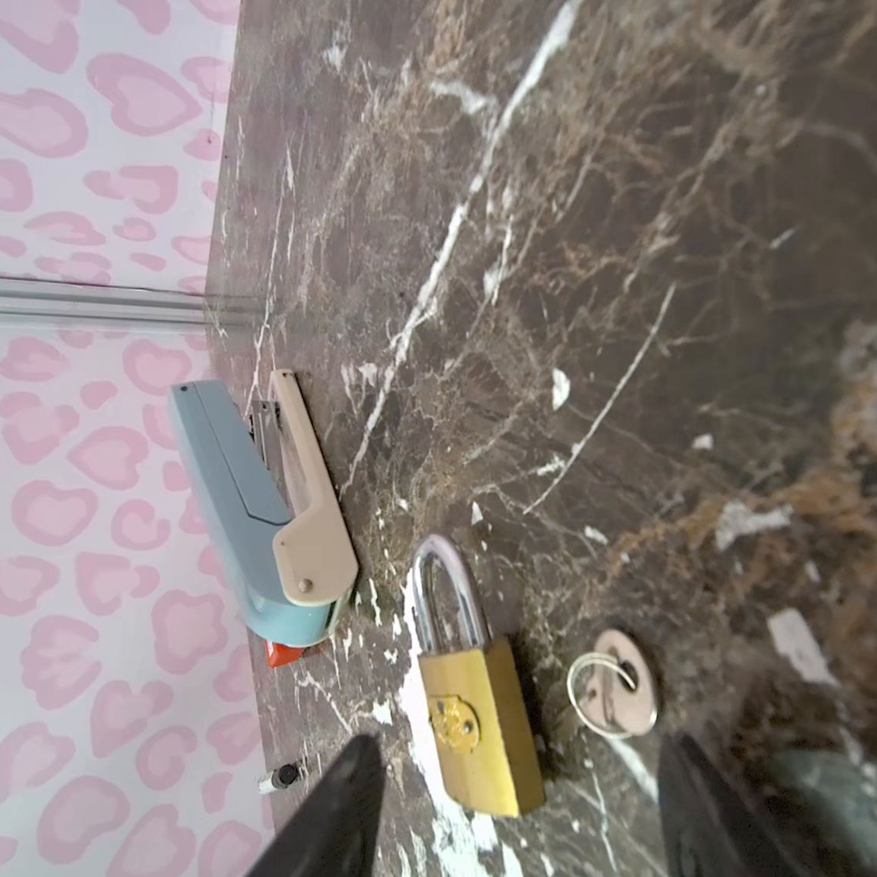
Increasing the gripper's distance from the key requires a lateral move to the left.
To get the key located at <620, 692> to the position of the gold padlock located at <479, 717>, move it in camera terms 3 centimeters to the left, 2 centimeters down and 2 centimeters forward.
